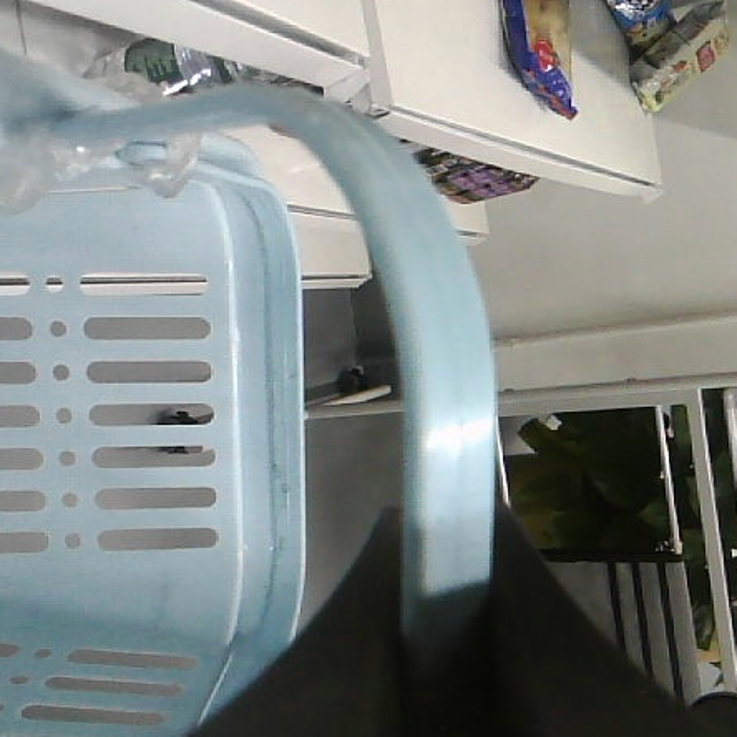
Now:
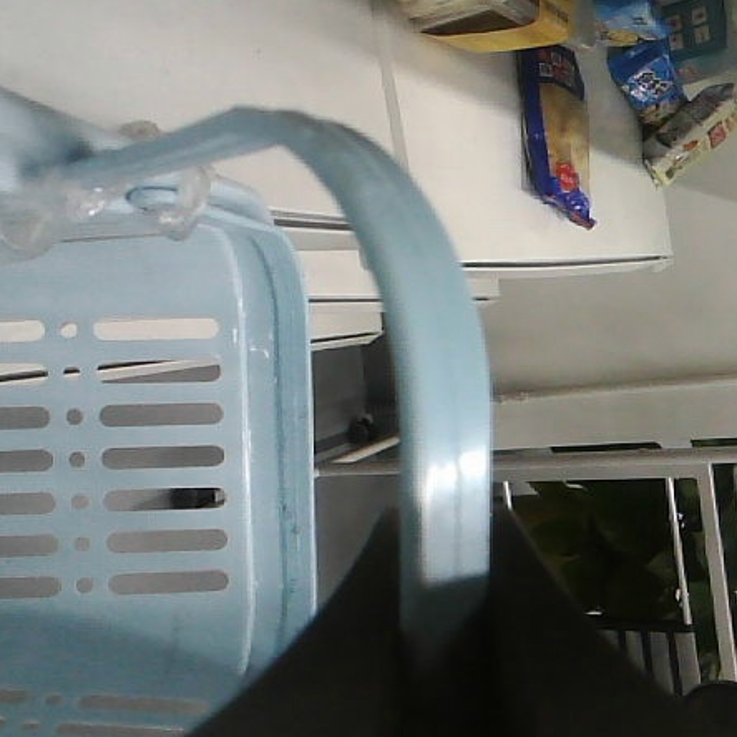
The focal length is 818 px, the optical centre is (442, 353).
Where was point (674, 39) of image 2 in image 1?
out of view
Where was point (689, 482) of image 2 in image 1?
[679, 415]
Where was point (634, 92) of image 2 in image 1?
[621, 7]
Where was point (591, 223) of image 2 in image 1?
[573, 112]
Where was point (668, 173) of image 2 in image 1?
[656, 97]
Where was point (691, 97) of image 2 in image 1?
[679, 17]
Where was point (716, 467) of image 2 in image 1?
[705, 393]
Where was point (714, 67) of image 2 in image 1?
out of view
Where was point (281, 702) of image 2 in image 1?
on the gripper
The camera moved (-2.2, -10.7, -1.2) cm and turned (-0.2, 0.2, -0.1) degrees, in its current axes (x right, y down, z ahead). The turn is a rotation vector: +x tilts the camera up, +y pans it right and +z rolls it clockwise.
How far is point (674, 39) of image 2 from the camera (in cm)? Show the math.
Same point in image 1: out of view, so can't triangulate
Depth ~ 108.7 cm
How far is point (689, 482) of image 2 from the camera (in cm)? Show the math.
Same point in image 1: (679, 415)
Lens distortion: small
Corrected for the turn = (679, 415) rotated by (0.2, -0.2, 0.1) degrees = (676, 412)
Shift in y = 412 - 482 = -70 px
Pixels from centre = 412 - 353 = 59 px
Depth = (focal length * move down - pixels from centre * move ahead) / shift = (818 * (-10.7) - 59 * (-1.2)) / (-70) = (-8752.6 - (-70.8)) / (-70) = -8681.8 / (-70) = 124.0 cm
